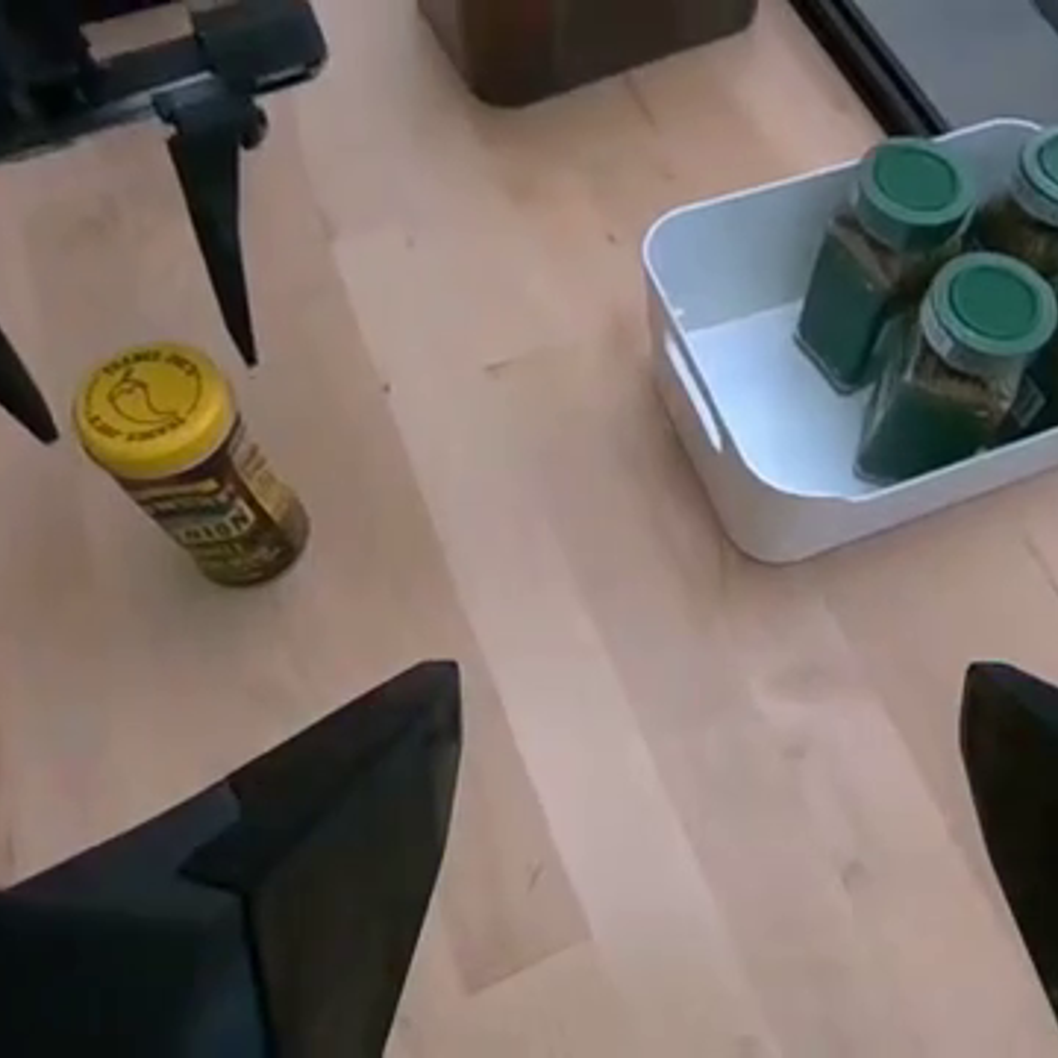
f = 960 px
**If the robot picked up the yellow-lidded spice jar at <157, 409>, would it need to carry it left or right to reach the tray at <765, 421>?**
right

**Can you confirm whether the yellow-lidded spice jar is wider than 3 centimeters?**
yes

